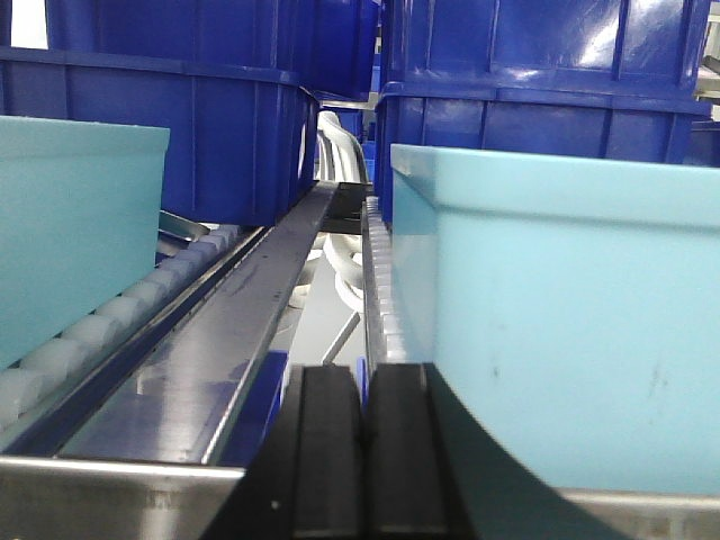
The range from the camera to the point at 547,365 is 0.210 m.
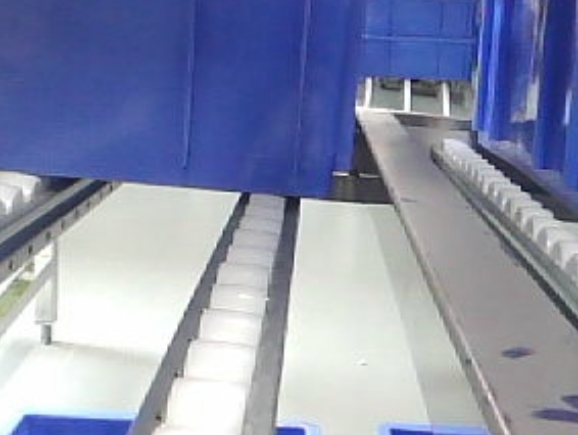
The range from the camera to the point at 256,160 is 0.622 m.
